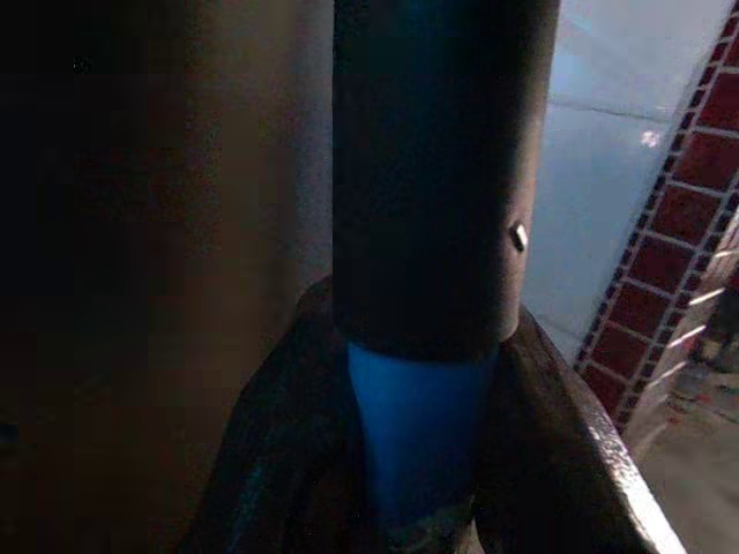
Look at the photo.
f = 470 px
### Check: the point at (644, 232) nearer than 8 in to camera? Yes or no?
No

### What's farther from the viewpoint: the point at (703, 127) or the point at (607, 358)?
The point at (607, 358)

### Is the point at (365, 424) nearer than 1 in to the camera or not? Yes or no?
No

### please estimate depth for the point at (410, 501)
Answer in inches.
2.5 in

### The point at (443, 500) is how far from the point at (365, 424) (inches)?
0.6 in

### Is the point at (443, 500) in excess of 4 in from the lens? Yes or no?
No

